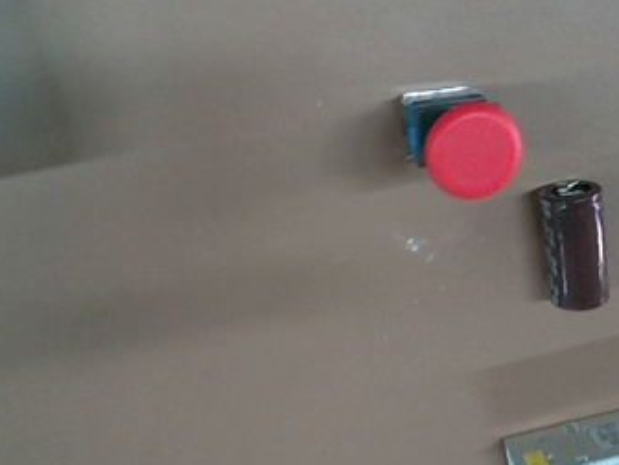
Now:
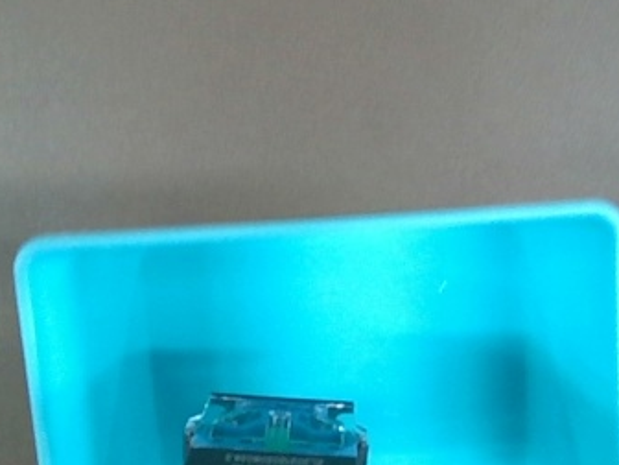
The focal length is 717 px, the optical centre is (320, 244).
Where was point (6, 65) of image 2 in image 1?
out of view
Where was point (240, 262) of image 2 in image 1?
out of view
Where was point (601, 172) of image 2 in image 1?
out of view
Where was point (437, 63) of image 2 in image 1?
out of view
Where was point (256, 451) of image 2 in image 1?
out of view
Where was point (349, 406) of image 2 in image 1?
out of view
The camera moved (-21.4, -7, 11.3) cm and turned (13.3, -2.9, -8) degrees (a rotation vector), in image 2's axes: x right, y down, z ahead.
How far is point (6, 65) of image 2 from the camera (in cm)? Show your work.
Same point in image 1: out of view, so can't triangulate
Depth ~ 23.3 cm
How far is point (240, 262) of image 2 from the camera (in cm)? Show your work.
Same point in image 1: out of view, so can't triangulate
Depth ~ 23.8 cm
